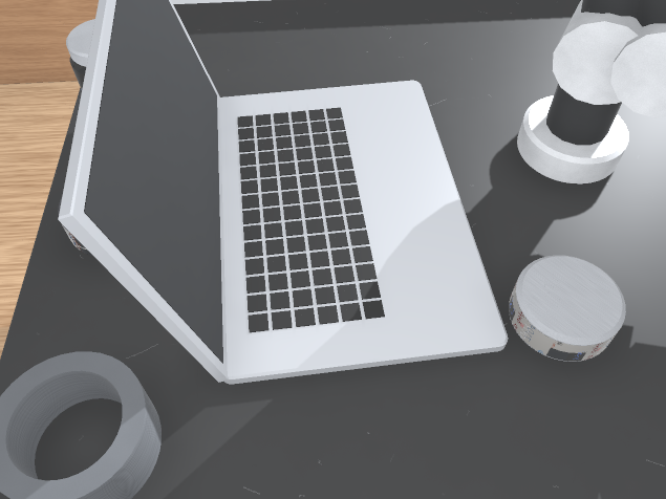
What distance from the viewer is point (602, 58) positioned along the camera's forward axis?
49.9 centimetres

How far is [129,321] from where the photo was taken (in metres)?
0.511

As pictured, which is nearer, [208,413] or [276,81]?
[208,413]

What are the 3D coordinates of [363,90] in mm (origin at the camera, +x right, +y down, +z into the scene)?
(34, -176, 673)

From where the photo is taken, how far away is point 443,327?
0.492 meters

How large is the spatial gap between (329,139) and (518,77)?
0.248 m

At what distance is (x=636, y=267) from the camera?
541 millimetres

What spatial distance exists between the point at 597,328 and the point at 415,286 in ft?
0.472

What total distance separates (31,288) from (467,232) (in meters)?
0.388

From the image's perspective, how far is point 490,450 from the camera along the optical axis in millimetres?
443

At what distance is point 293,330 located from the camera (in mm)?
491

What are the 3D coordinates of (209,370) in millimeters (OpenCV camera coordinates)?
(-92, 90, 451)

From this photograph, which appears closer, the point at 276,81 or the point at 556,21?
the point at 276,81

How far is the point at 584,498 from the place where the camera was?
423 mm

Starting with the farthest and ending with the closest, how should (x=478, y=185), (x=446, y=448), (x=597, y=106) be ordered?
(x=478, y=185), (x=597, y=106), (x=446, y=448)

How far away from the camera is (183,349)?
1.624 feet

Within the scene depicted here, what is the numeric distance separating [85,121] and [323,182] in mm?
277
